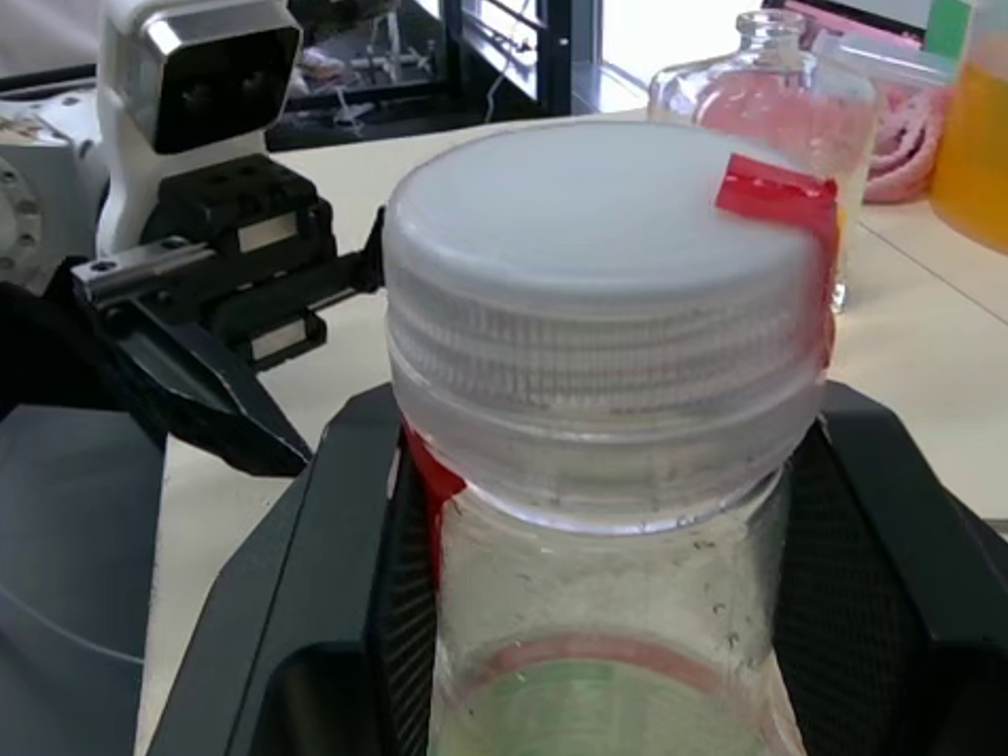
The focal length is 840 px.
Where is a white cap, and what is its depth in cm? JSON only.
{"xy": [607, 336], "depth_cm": 5.8}
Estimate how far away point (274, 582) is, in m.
0.061
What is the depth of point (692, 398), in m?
0.061
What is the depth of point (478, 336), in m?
0.061
